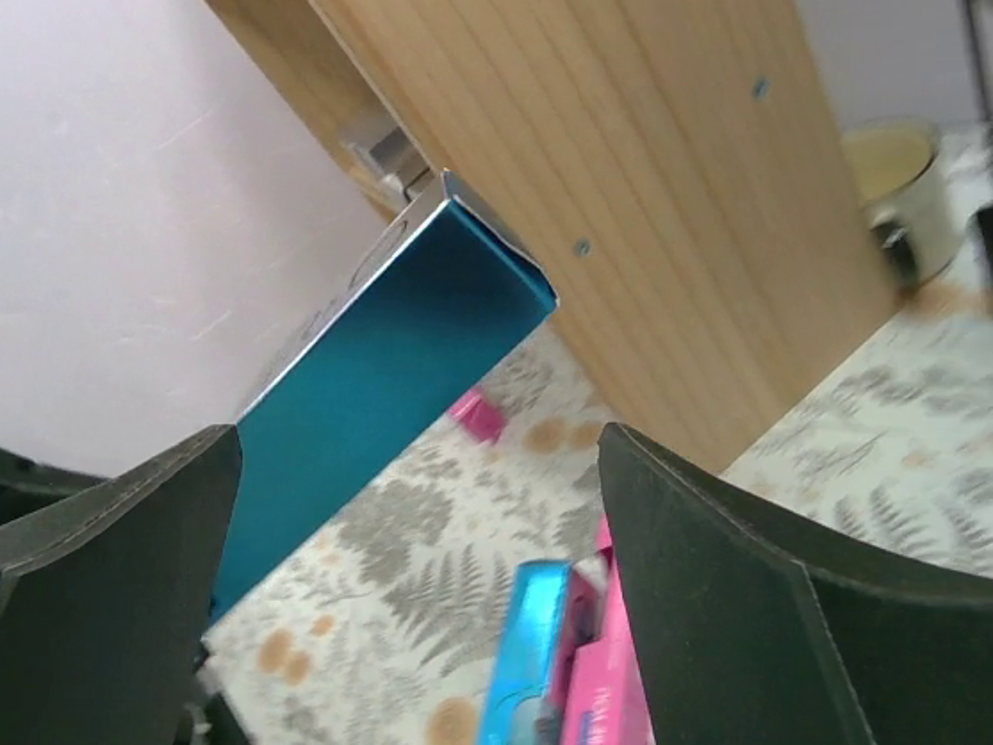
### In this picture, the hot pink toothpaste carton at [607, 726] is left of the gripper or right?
Right, judging by the image.

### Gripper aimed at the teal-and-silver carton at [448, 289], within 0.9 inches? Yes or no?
yes

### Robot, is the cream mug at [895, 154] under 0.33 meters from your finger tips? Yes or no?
no

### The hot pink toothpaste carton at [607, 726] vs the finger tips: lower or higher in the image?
In the image, the hot pink toothpaste carton at [607, 726] appears lower than the finger tips.

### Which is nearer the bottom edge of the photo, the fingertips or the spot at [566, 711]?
The spot at [566, 711] is closer to the bottom edge than the fingertips.

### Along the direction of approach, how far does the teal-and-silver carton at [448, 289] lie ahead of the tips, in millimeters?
40 millimeters.

